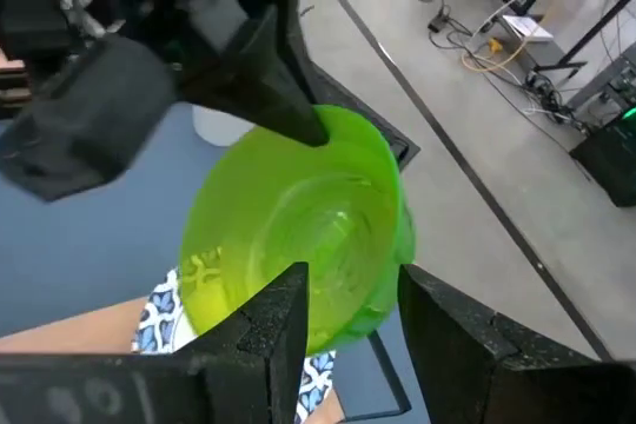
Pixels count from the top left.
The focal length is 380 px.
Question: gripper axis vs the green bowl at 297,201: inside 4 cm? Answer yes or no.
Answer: Yes

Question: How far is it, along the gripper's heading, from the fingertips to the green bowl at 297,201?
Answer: 4.2 in

